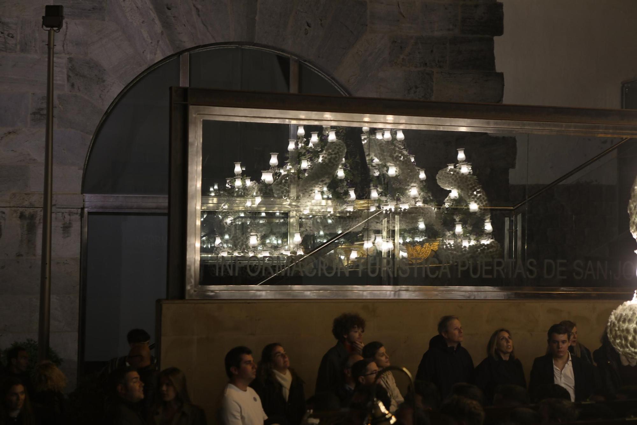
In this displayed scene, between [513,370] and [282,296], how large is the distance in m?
2.05

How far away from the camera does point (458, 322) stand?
233 inches

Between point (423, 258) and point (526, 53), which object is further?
point (526, 53)

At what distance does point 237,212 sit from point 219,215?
16 cm

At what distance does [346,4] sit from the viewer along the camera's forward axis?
1089 cm

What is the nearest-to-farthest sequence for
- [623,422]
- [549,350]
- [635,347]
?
[635,347] → [623,422] → [549,350]

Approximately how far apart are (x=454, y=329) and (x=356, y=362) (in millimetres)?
1058

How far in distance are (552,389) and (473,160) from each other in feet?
7.61

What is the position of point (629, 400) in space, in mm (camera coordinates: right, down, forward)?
(2101, 1270, 4914)

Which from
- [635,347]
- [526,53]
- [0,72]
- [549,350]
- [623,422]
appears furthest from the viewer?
[526,53]

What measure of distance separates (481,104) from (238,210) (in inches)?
99.0

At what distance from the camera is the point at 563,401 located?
4.46 meters

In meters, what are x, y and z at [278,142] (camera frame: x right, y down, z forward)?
(-0.36, -0.63, 6.56)

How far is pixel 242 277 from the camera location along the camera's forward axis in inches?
253

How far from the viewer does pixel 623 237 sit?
7.04 m

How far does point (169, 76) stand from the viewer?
10.4m

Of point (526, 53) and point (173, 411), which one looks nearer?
point (173, 411)

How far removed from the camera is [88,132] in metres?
9.80

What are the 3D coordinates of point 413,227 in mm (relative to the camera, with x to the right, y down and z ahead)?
(890, 143, 6797)

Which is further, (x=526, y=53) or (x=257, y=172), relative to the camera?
(x=526, y=53)

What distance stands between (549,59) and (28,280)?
8808 millimetres

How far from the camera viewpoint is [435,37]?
11078 millimetres

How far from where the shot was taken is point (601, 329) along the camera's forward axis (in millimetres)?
6859
